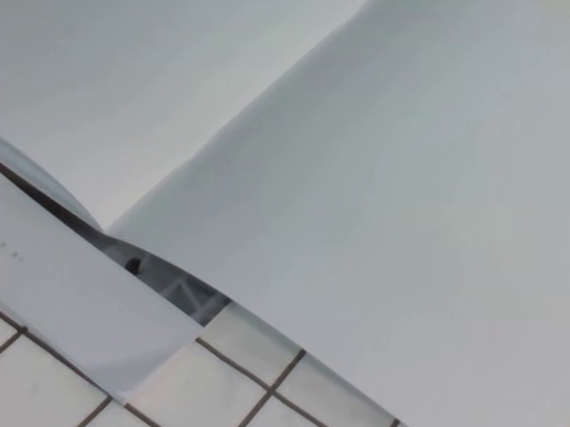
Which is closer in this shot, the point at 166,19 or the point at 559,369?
the point at 559,369

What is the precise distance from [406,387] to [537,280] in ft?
0.294

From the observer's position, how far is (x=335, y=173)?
0.431m

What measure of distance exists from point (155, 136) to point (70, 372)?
0.130 meters

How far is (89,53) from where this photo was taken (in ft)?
1.502

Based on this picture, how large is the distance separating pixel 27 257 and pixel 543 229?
9.54 inches

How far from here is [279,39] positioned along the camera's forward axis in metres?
0.491

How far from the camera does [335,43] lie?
50.2 cm

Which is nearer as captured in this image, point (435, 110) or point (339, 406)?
point (339, 406)

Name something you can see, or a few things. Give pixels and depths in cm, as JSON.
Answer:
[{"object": "book", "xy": [419, 167], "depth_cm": 44.0}]

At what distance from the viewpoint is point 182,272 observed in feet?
1.267

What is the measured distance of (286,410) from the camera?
0.352 meters

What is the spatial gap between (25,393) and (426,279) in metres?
0.179

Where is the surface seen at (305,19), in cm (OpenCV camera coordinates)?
(1.2, -11.4, 50.6)

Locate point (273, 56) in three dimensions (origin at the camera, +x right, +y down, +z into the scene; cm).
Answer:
(-0.6, -8.8, 48.3)

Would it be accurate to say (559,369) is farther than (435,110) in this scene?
No

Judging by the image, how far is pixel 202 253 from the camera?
0.389 metres

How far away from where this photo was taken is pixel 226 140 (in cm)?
44.1
